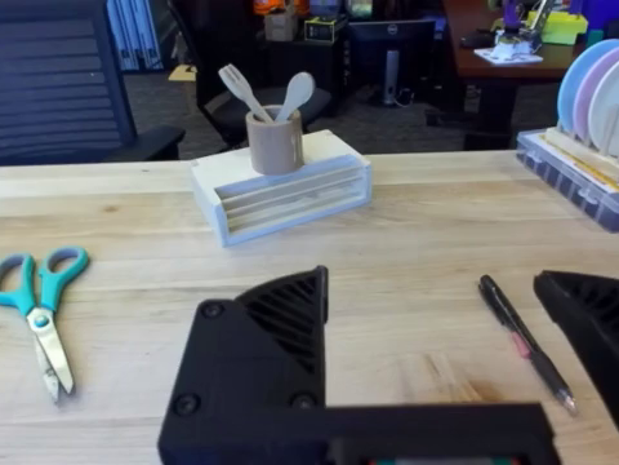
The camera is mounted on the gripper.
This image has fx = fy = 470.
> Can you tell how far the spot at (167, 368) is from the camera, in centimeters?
Approximately 37.2 centimeters.
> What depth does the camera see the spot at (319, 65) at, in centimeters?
The spot at (319, 65) sits about 240.9 centimeters away.
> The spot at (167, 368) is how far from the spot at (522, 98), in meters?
Approximately 3.351 meters.
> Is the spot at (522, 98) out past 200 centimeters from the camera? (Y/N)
Y.
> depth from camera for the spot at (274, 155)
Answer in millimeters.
I'd estimate 509 millimeters.
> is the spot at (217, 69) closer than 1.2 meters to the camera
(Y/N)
N.
